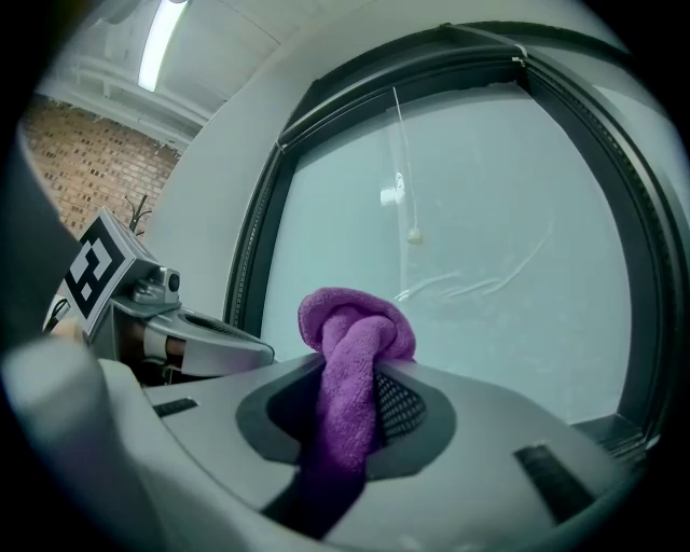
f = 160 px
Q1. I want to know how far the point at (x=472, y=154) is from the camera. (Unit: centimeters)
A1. 20.8

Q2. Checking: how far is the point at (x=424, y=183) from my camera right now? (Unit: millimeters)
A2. 255

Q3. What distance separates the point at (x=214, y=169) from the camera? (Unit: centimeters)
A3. 41.3

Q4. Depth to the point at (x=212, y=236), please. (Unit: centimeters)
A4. 42.5

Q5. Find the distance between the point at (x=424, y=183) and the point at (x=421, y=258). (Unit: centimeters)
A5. 14.2

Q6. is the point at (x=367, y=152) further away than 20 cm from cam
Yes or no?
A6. Yes

